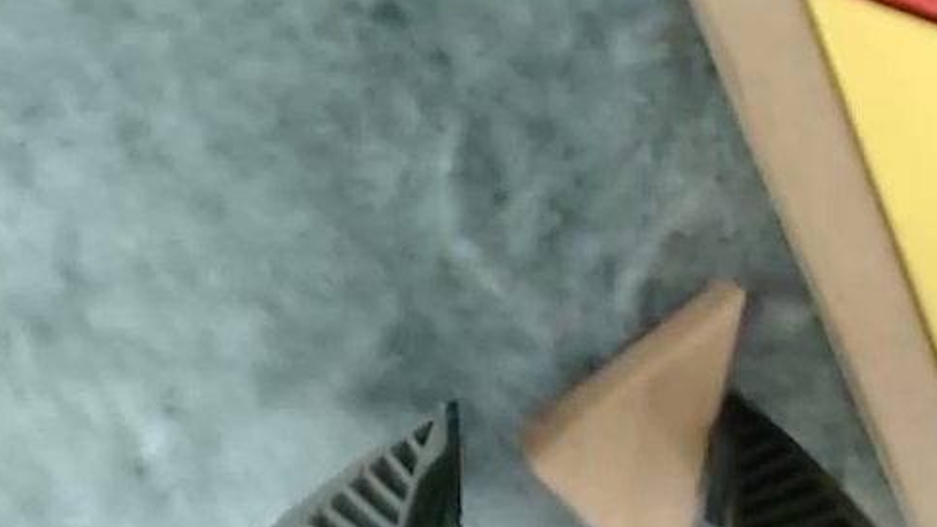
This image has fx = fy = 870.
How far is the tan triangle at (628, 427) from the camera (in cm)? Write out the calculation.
Physical size ≈ 2.0 cm
Endpoints: (549, 411), (708, 443)
Size in the image = sqrt((708 - 549)^2 + (443 - 411)^2) = 162 px
Depth = focal length * physical size / size in the image = 870 * 2.0 / 162 = 10.7 cm
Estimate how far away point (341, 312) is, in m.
0.11
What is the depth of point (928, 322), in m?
0.10
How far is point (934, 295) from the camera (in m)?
0.10
